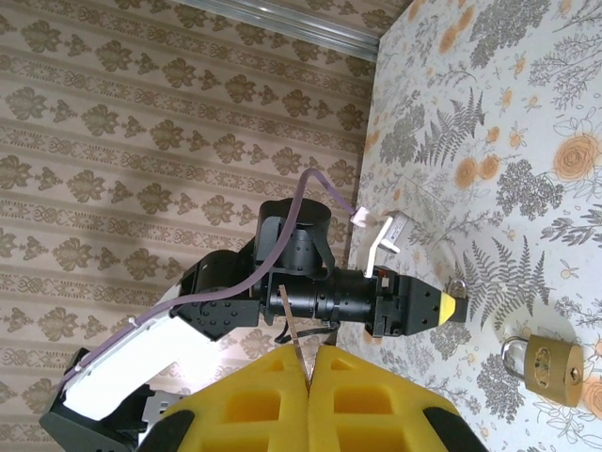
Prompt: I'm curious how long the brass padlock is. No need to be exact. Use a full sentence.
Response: Based on the photo, the length of the brass padlock is estimated at 7 cm.

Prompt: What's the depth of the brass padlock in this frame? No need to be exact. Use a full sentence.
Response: The camera depth at the brass padlock is 30 cm.

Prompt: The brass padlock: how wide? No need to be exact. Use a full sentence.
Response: Edge to edge, the brass padlock spans 5 cm.

